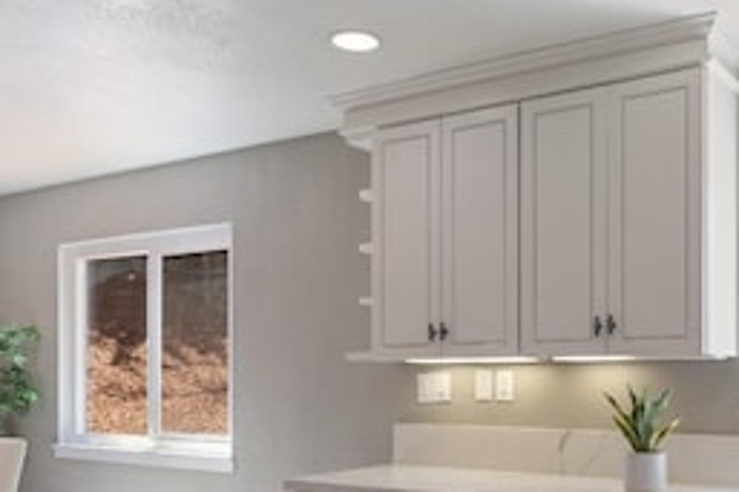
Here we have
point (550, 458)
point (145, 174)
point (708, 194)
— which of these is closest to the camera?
point (708, 194)

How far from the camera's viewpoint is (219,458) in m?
4.51

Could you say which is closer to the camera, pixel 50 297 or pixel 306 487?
pixel 306 487

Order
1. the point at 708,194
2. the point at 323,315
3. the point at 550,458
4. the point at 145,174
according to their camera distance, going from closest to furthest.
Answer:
the point at 708,194
the point at 550,458
the point at 323,315
the point at 145,174

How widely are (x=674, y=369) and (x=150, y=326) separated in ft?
10.1

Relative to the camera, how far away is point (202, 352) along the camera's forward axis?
15.7ft

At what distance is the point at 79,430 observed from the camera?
536 cm

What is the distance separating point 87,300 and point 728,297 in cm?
387

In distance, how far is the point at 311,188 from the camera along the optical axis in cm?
428

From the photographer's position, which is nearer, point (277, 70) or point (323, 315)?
point (277, 70)

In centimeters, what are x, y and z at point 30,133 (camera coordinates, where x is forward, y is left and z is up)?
(447, 148, 47)

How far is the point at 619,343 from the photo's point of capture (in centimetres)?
276

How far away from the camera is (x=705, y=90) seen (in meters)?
2.70

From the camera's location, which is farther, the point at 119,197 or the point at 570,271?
the point at 119,197

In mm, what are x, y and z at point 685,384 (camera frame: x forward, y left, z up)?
(2907, -1106, -475)

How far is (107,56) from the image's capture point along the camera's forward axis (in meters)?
3.38

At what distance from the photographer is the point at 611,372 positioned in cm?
312

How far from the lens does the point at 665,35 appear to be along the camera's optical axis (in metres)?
2.76

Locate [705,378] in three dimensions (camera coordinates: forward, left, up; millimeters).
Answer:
(2865, -1164, -449)

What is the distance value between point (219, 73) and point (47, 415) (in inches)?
112

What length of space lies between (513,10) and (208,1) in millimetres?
896

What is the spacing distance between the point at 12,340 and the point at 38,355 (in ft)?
0.63

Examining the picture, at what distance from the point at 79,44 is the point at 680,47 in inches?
77.8
